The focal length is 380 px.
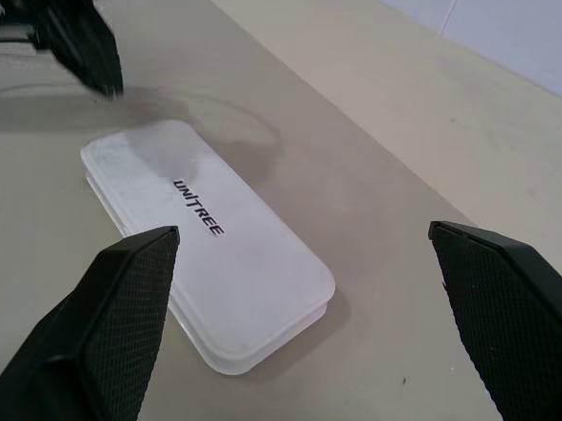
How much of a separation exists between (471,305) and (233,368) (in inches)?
5.76

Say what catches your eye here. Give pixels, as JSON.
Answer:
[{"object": "pencil case", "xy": [213, 255]}]

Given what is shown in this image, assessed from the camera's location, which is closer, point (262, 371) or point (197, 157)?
point (262, 371)

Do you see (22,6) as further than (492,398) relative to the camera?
Yes

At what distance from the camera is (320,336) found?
0.225 metres

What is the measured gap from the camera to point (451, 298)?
0.093m

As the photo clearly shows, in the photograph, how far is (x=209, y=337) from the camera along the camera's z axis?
0.651 feet

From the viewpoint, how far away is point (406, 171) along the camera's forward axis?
0.358 metres

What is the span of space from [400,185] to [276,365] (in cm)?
20.3

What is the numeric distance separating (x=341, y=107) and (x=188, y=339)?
1.029 ft

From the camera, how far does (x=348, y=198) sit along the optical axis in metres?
0.309

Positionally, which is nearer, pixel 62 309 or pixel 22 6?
pixel 62 309

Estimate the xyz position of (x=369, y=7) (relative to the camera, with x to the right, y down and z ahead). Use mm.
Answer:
(171, -395, 724)

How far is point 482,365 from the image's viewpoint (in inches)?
3.10

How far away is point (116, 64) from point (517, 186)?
14.79 inches

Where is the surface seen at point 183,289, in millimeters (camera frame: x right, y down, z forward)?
(-56, 45, 216)

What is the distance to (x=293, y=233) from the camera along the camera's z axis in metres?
0.253

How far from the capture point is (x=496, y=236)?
81 mm
